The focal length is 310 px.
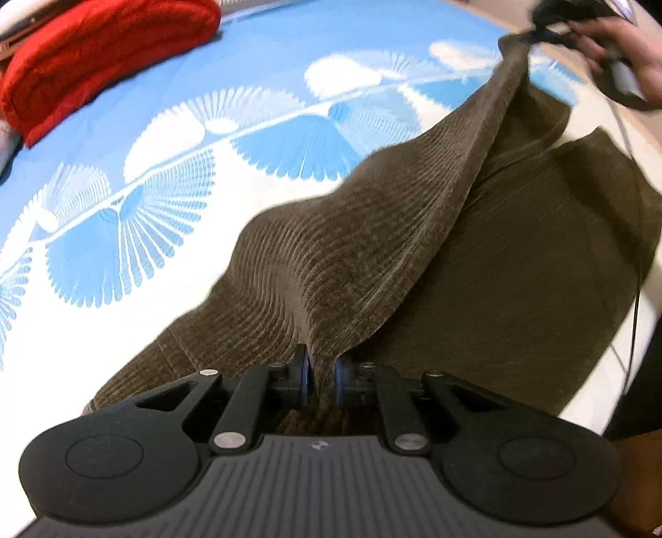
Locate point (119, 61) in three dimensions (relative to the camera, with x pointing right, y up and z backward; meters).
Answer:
(-0.500, 0.533, -0.481)

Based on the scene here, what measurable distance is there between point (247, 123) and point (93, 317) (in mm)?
334

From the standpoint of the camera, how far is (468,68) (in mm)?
506

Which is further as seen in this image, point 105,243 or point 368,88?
point 368,88

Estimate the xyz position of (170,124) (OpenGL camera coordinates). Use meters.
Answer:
(-0.256, 0.257, -0.419)

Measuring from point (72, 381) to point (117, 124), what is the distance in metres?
0.472

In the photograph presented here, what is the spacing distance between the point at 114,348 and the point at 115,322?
0.093 feet

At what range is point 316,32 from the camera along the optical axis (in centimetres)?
59.2

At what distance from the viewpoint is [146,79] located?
1.727ft

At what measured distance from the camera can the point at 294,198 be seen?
0.336m

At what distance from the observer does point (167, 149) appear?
38.8 centimetres

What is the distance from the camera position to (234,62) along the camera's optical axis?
20.43 inches

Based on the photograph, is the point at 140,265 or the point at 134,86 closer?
the point at 140,265

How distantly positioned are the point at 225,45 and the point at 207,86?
244mm

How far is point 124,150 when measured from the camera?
0.398 meters

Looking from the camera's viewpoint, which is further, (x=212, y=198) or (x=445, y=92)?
(x=445, y=92)

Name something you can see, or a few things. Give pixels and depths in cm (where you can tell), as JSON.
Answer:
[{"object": "bed", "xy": [207, 173], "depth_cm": 35.9}, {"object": "brown corduroy pants", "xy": [351, 265]}, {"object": "red folded cloth", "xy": [95, 57]}]

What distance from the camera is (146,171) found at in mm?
368
